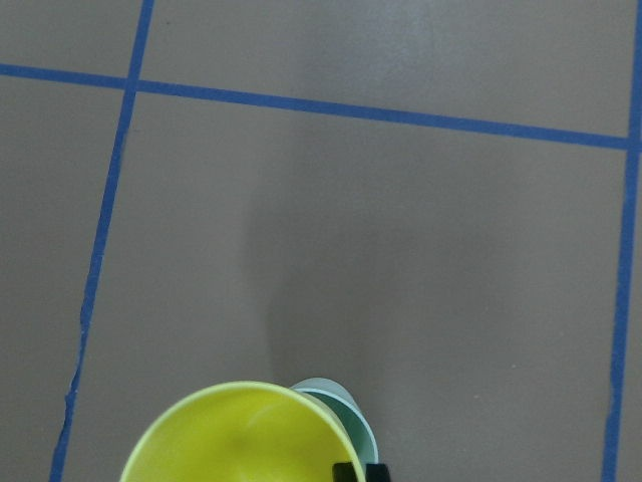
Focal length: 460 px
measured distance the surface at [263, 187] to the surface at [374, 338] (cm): 14.7
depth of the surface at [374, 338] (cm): 35.1
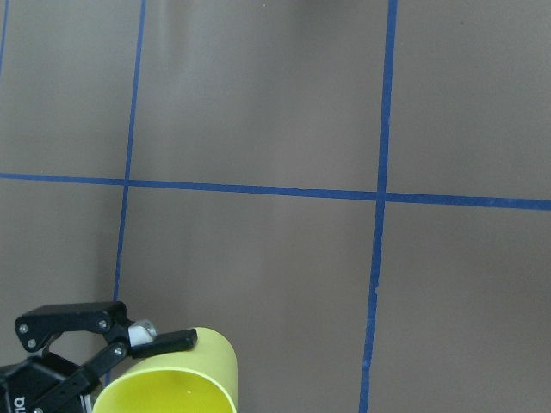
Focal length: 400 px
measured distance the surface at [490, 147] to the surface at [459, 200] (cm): 6.0
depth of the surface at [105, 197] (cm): 65.6
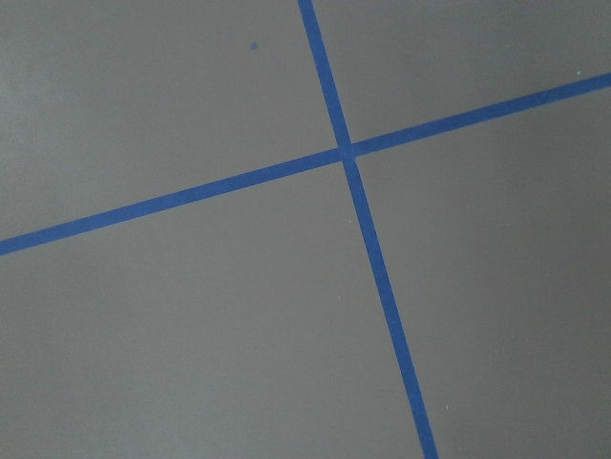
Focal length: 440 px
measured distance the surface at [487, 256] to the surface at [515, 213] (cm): 3.8
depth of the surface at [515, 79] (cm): 32.9
